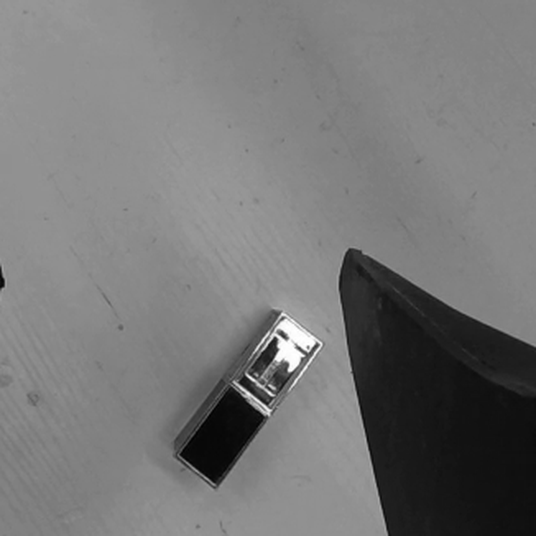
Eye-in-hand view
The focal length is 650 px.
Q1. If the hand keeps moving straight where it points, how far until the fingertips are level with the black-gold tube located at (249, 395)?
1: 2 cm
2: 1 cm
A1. 1

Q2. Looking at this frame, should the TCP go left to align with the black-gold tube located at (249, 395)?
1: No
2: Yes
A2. 1

